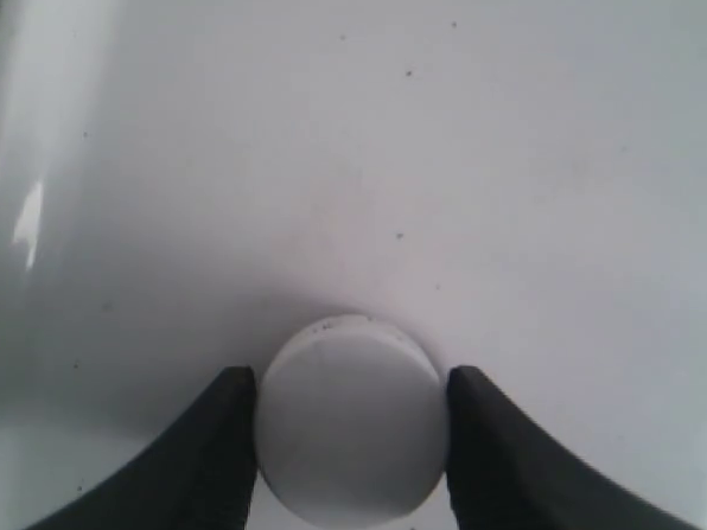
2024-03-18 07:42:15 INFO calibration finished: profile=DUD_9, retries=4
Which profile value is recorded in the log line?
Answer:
DUD_9
dist the white bottle cap at pixel x=351, y=420 to the surface at x=86, y=483?
Answer:
roughly 6.2cm
Which of these is closer to the viewer: the white bottle cap at pixel x=351, y=420 or the surface at x=80, y=369?
Answer:
the white bottle cap at pixel x=351, y=420
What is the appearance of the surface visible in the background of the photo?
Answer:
A pale, smooth, speckled surface
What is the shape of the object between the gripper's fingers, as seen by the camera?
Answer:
Round
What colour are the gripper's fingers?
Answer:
The gripper's fingers are black.
Estimate the camera's range to the surface at x=660, y=260.
Answer:
roughly 12.5cm
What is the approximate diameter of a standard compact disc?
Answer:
A standard compact disc is approximately 12 centimetres in diameter.
